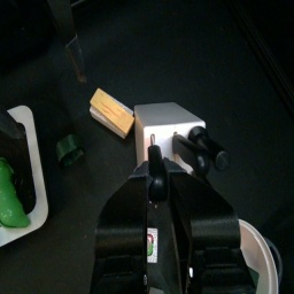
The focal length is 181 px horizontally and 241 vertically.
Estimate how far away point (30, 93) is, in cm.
33.1
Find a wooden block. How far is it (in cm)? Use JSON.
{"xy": [113, 112], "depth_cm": 30.3}
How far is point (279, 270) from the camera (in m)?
0.259
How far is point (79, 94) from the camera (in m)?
0.340
